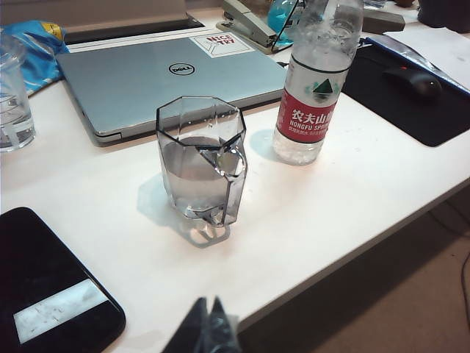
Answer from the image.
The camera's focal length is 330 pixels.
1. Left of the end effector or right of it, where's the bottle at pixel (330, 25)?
right
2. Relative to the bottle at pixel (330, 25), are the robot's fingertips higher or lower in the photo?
In the photo, the robot's fingertips appear lower than the bottle at pixel (330, 25).
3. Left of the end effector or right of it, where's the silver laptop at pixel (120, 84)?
left
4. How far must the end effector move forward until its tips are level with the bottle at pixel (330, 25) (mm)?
271 mm ahead.
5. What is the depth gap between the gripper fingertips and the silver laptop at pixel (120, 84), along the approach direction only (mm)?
That'd be 410 mm.
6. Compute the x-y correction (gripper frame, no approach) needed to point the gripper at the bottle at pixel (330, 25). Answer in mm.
The gripper should go 88 mm to the right and 52 mm up.
